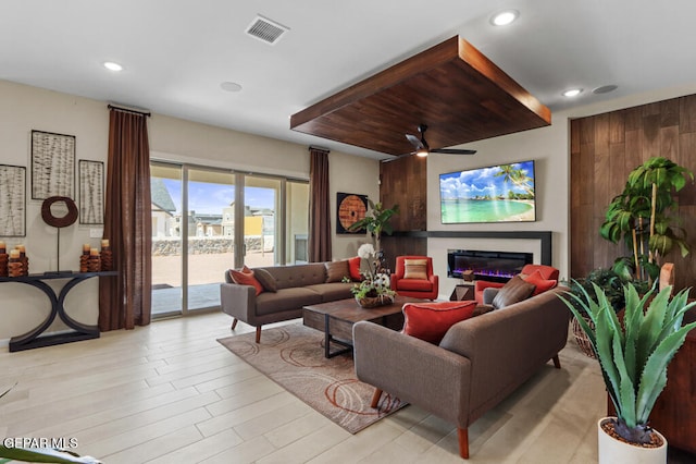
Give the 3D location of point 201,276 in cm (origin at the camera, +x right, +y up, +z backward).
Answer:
(-233, -70, -549)

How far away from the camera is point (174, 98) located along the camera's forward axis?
4418mm

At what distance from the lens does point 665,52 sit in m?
3.33

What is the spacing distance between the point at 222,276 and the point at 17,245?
249 centimetres

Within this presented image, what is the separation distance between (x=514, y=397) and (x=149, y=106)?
537 centimetres

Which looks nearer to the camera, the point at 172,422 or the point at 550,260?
the point at 172,422

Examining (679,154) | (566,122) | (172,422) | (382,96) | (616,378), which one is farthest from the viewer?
(566,122)

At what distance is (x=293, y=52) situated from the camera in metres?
3.32

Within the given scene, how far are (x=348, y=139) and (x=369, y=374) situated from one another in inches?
143

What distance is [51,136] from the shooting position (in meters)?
4.16

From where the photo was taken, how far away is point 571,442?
213 cm

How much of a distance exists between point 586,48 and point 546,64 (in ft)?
1.26

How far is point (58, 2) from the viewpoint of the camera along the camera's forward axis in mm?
2602

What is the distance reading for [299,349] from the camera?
12.3 ft

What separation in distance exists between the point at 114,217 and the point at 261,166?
2.36 meters

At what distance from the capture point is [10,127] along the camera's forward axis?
393 centimetres

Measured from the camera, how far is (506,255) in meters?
5.57

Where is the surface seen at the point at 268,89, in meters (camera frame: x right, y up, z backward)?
(-0.96, 1.71, -4.17)

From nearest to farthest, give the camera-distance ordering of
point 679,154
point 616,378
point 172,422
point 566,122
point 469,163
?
1. point 616,378
2. point 172,422
3. point 679,154
4. point 566,122
5. point 469,163

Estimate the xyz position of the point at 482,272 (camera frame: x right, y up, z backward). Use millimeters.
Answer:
(2278, -692, -5855)

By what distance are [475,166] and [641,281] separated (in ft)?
9.67

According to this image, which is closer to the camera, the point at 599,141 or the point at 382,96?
the point at 382,96

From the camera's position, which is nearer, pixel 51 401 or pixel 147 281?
pixel 51 401
